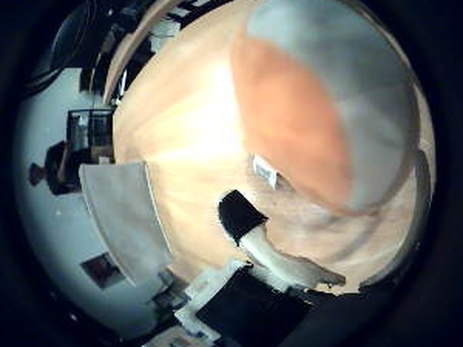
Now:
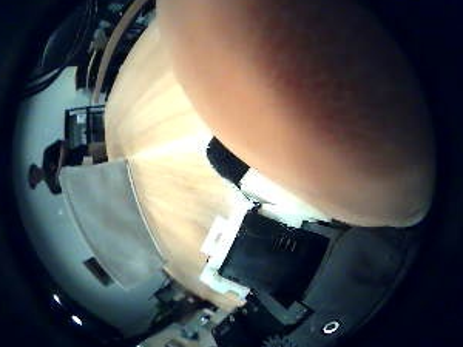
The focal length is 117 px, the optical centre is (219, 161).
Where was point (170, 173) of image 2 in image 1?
[197, 170]
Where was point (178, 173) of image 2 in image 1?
[205, 169]
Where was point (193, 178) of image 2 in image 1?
[219, 172]
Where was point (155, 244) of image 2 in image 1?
[166, 243]
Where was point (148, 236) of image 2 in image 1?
[162, 235]
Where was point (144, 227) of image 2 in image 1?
[158, 224]
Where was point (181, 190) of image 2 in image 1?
[206, 182]
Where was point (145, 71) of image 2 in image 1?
[171, 87]
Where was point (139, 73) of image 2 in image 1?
[163, 87]
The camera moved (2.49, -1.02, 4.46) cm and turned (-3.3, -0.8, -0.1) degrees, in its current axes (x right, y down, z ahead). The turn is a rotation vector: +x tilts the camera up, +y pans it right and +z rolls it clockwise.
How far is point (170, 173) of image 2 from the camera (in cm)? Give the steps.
Same point in image 1: (197, 170)
Lens distortion: small
Corrected for the turn = (197, 170) rotated by (3.3, 0.8, 0.1) degrees = (199, 163)
Shift in x = 199 - 170 = 29 px
Pixels from centre = 199 - 219 = -20 px
Depth = (focal length × move right - pixels from centre × move ahead) / shift = (117 × 2.49 - (-20) × 4.46) / 29 = (291.33 - (-89.2)) / 29 = 380.53 / 29 = 13.1 cm
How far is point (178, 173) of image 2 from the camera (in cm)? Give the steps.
Same point in image 1: (205, 169)
Lens distortion: small
Corrected for the turn = (205, 169) rotated by (3.3, 0.8, 0.1) degrees = (207, 162)
Shift in x = 207 - 178 = 29 px
Pixels from centre = 207 - 219 = -12 px
Depth = (focal length × move right - pixels from centre × move ahead) / shift = (117 × 2.49 - (-12) × 4.46) / 29 = (291.33 - (-53.52)) / 29 = 344.85 / 29 = 11.9 cm
